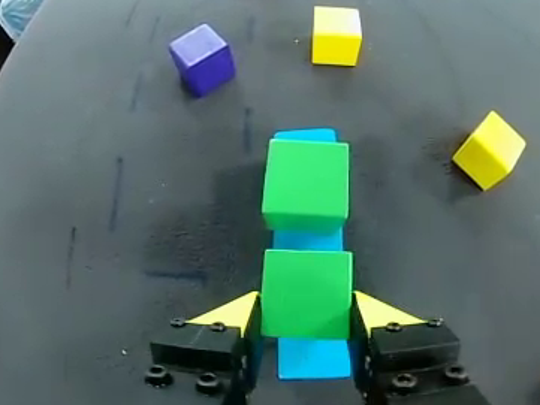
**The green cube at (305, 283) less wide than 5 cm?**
Yes.

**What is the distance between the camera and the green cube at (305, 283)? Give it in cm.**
9.6 cm, roughly.

